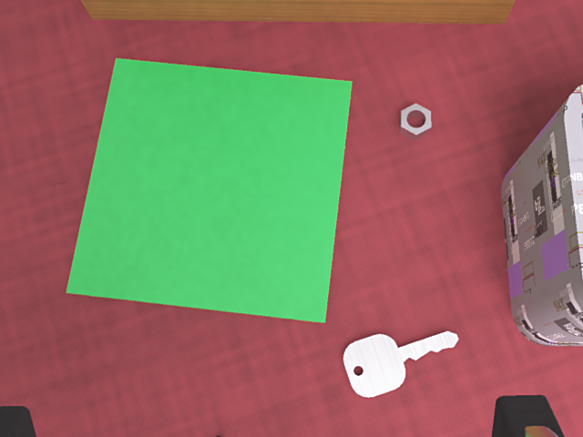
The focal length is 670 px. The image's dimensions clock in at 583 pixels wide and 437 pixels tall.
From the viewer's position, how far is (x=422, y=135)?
0.291m

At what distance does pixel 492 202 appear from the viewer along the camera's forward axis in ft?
0.931

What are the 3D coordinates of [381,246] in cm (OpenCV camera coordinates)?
(3.8, 1.2, 28.1)

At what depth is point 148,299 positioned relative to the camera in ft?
0.913

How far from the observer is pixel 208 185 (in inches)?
11.40

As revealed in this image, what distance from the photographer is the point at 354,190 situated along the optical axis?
0.288 m

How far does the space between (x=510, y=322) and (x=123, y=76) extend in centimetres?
19.9

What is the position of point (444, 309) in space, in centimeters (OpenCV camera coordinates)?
(6.3, 3.7, 27.3)

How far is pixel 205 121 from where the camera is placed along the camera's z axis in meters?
0.297

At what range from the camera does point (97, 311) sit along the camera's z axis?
0.280 m

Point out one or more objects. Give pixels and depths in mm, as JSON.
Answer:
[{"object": "nut", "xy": [419, 114], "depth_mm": 292}, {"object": "key", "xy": [387, 360], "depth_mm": 266}, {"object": "tile", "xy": [214, 190], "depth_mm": 289}]

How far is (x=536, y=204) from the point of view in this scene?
23.7cm

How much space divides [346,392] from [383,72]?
0.141m

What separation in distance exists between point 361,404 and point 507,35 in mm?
177

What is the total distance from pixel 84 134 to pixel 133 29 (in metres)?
0.055
